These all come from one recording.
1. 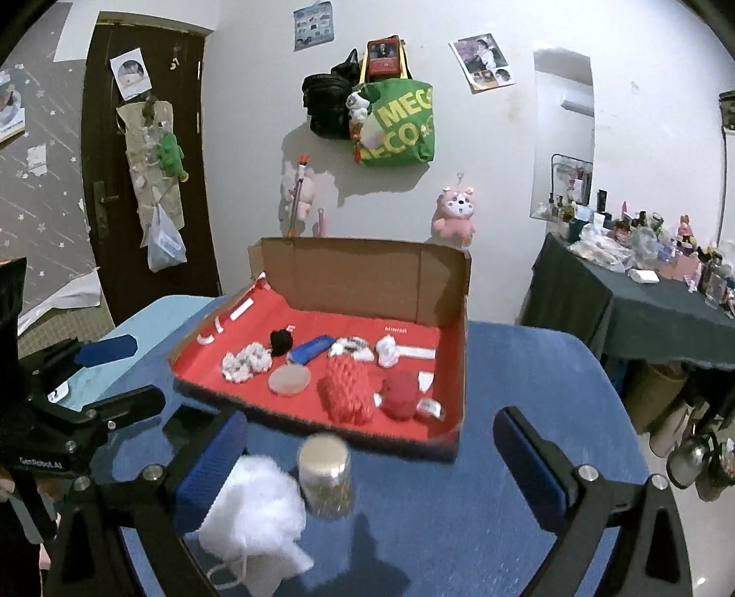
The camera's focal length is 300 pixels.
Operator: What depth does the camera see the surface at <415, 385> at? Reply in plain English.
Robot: Judging by eye, the surface at <415, 385> is 318 mm from the camera.
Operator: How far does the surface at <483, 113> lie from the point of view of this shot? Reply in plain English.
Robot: The picture puts the surface at <483, 113> at a depth of 1020 mm.
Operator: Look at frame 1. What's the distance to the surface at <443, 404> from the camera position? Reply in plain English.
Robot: The picture puts the surface at <443, 404> at a depth of 314 mm.
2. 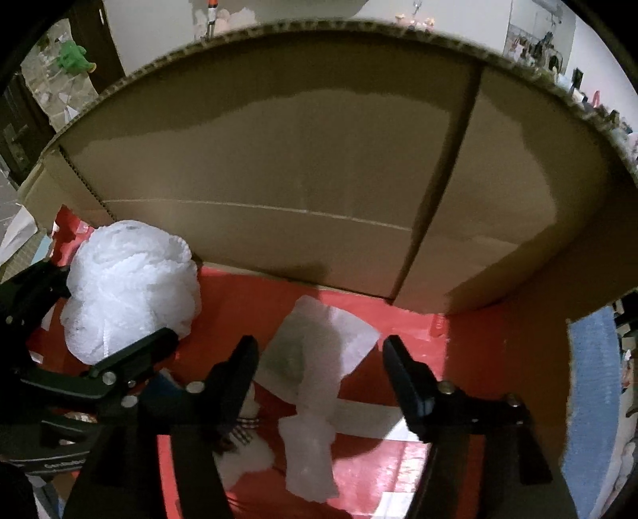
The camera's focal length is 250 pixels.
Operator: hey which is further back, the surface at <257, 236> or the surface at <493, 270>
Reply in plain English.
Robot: Measured from the camera, the farther of the surface at <257, 236> and the surface at <493, 270> is the surface at <257, 236>.
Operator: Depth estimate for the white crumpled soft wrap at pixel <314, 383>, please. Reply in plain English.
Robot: Judging by eye, the white crumpled soft wrap at pixel <314, 383> is 115 mm from the camera.
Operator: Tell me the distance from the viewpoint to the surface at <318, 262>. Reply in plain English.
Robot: The picture puts the surface at <318, 262> at a depth of 133 mm.
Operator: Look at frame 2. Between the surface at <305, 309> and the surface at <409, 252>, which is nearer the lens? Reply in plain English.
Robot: Of the surface at <409, 252> and the surface at <305, 309>, the shallower in depth is the surface at <409, 252>.
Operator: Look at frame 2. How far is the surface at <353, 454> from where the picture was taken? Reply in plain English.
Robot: From the lens, the surface at <353, 454> is about 113 mm away.
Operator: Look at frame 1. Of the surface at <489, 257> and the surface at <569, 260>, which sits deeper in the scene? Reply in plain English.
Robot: Between the surface at <489, 257> and the surface at <569, 260>, the greater distance from the camera belongs to the surface at <489, 257>.
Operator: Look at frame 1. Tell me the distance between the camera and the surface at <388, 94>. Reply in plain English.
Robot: The surface at <388, 94> lies at roughly 957 mm from the camera.
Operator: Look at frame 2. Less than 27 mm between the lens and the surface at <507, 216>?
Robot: no
